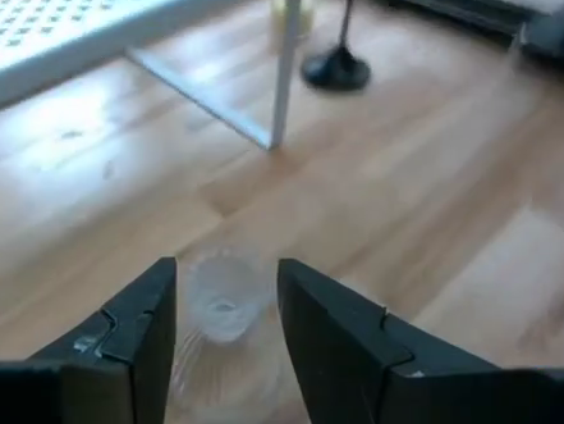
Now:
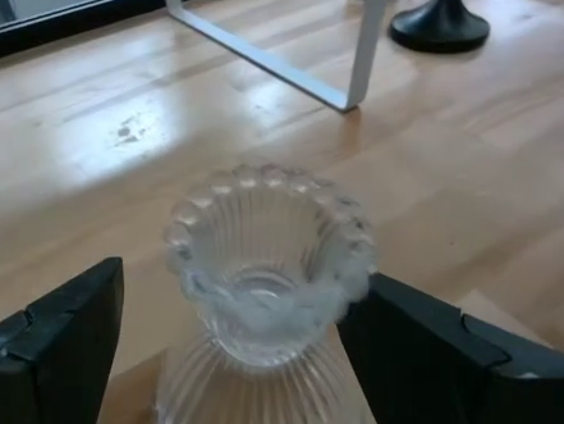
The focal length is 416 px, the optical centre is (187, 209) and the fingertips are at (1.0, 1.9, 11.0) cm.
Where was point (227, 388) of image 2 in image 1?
[208, 353]
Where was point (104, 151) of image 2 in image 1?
[97, 191]
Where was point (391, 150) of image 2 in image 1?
[300, 181]
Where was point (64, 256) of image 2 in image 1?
[85, 280]
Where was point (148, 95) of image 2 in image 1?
[123, 138]
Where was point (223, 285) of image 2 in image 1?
[205, 307]
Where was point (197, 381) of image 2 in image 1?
[194, 350]
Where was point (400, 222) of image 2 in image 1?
[305, 237]
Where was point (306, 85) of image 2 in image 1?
[240, 126]
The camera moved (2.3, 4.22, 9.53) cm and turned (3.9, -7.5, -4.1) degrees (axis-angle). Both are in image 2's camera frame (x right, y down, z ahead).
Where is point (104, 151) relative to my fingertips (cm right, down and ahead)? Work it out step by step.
Match in image 1: (97, 191)
Lens distortion: small
Corrected for the turn = (97, 191) rotated by (-3.9, 7.5, 4.1) degrees = (153, 215)
Parallax in y = 215 - 151 = 64 px
Pixels from centre = 215 - 209 = 6 px
Depth = (focal length * move down - pixels from centre * move ahead) / parallax = (416 * 4.22 - 6 * 9.53) / 64 = (1755.52 - 57.18) / 64 = 1698.34 / 64 = 26.5 cm
Right of the camera = (x - centre x) * depth / focal length = (104 - 187) * 26.5 / 416 = -5.3 cm
Down from the camera = (y - centre y) * depth / focal length = (151 - 209) * 26.5 / 416 = -3.7 cm
From the fingertips = (right, down, depth) - fingertips = (-5.3, -3.7, 26.5) - (1.0, 1.9, 11.0) = (-6.3, -5.6, 15.5) cm
Between the fingers? no
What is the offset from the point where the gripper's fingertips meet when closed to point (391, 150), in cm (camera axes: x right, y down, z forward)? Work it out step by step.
Match in image 1: (300, 181)
Lens distortion: small
Corrected for the turn = (300, 181) rotated by (-3.9, 7.5, 4.1) degrees = (362, 219)
Parallax in y = 219 - 150 = 69 px
Pixels from centre = 219 - 209 = 10 px
Depth = (focal length * move down - pixels from centre * move ahead) / parallax = (416 * 4.22 - 10 * 9.53) / 69 = (1755.52 - 95.3) / 69 = 1660.22 / 69 = 24.1 cm
Right of the camera: about 12.0 cm
Down from the camera: about -3.4 cm
From the fingertips = (right, down, depth) - fingertips = (12.0, -3.4, 24.1) - (1.0, 1.9, 11.0) = (11.0, -5.3, 13.1) cm
Between the fingers? no
